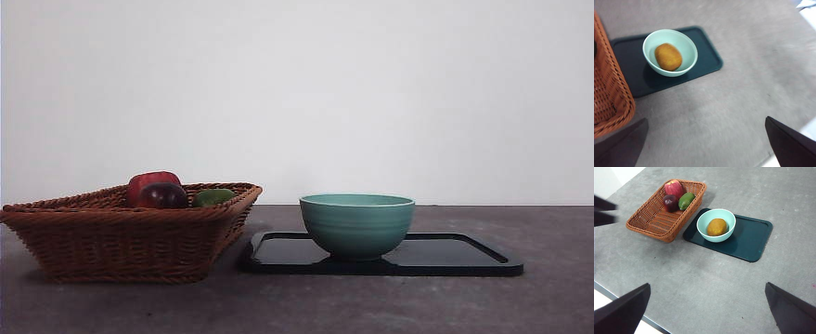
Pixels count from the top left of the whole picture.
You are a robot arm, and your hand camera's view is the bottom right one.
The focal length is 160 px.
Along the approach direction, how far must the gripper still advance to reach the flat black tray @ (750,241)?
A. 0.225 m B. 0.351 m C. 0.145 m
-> B. 0.351 m
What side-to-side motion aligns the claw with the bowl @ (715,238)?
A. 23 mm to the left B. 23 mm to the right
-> B. 23 mm to the right
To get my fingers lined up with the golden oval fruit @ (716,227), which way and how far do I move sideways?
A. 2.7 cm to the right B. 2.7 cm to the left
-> A. 2.7 cm to the right
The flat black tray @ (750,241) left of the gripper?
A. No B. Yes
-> A. No
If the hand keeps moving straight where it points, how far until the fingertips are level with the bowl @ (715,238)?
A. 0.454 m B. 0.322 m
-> B. 0.322 m
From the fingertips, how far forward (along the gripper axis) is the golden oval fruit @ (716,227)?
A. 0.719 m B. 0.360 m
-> B. 0.360 m
